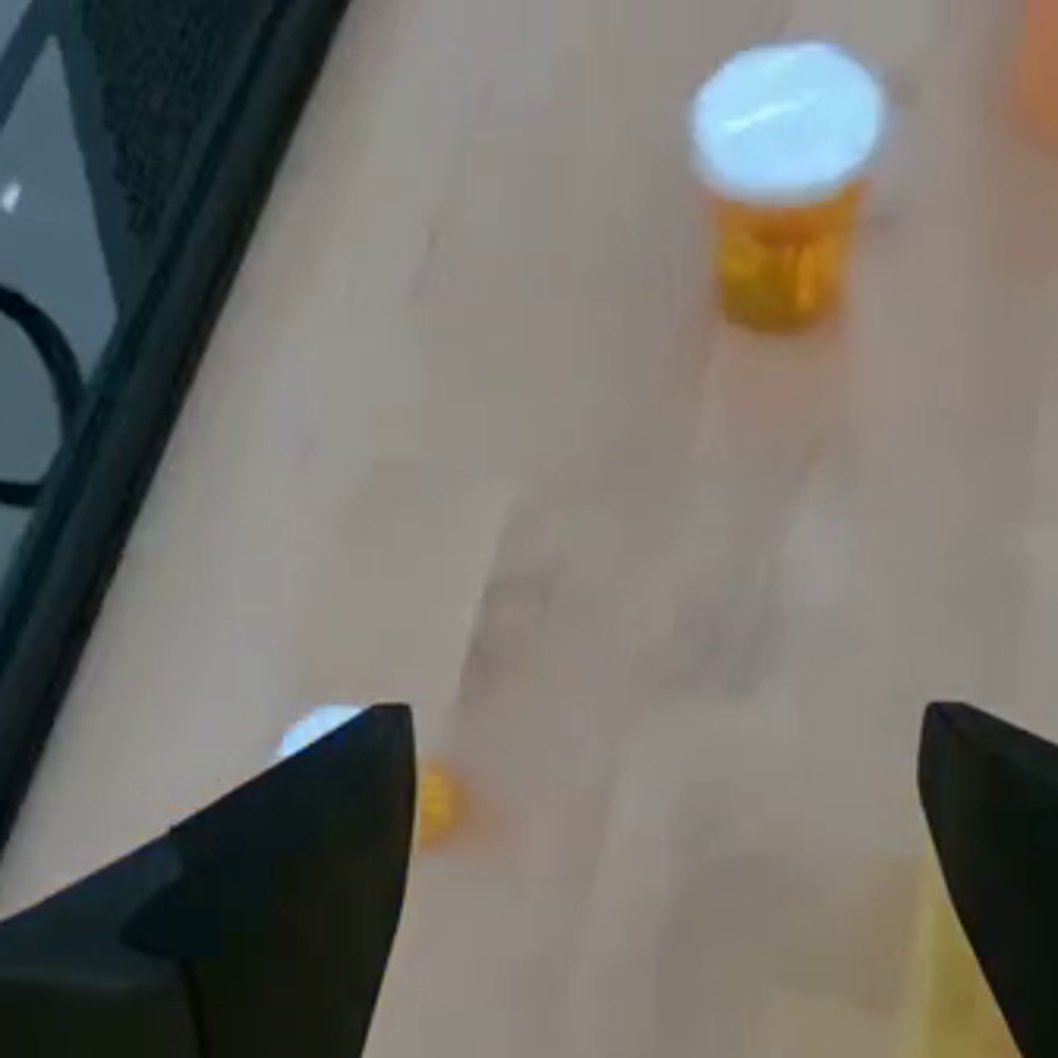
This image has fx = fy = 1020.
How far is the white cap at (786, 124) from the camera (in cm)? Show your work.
Actual size ≈ 4.4 cm
Edges: (694, 124), (883, 124)
Size in the image = 883 − 694 = 189 px
Depth = focal length × actual size ÷ size in the image = 1020 × 4.4 ÷ 189 = 23.7 cm
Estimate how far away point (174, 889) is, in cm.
6.7
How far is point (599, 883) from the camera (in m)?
0.251
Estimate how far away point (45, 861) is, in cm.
27.2
